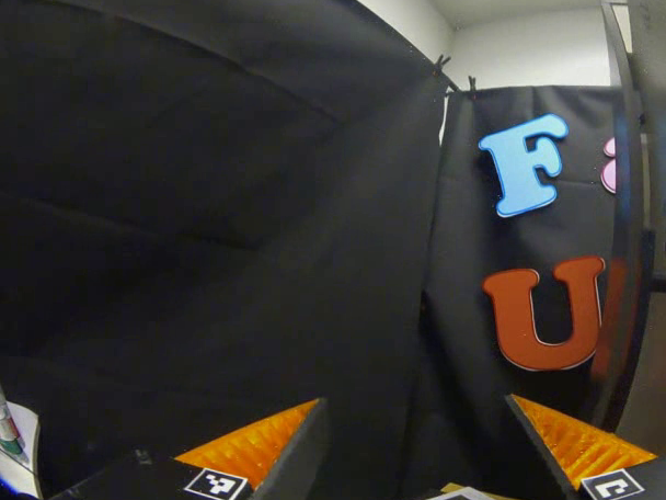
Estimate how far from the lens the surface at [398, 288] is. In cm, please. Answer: 80.1 cm, roughly.
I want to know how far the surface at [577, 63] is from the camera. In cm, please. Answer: That's 114.2 cm.
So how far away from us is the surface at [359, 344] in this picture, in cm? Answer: The surface at [359, 344] sits about 73.3 cm away.
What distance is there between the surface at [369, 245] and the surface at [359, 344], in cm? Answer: The distance is about 24.8 cm.
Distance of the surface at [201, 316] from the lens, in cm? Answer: Close to 57.5 cm.
